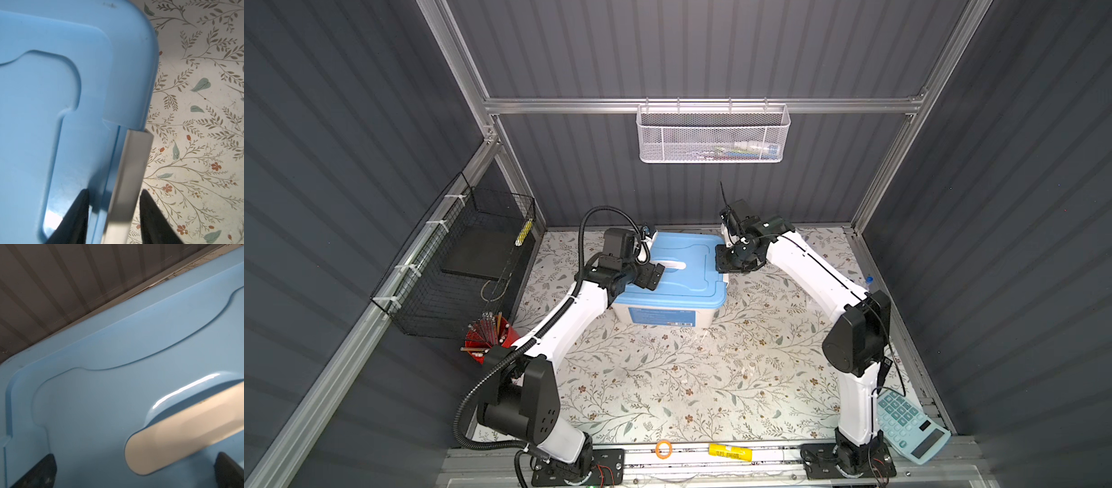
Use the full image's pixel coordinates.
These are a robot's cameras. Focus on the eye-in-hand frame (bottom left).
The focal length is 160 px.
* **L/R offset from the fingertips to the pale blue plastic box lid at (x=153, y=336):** 1.8 centimeters right
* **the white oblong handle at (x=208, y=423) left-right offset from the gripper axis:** 4.9 centimeters right
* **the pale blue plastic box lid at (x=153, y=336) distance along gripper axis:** 7.7 centimeters
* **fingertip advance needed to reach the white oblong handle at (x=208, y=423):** 1.8 centimeters
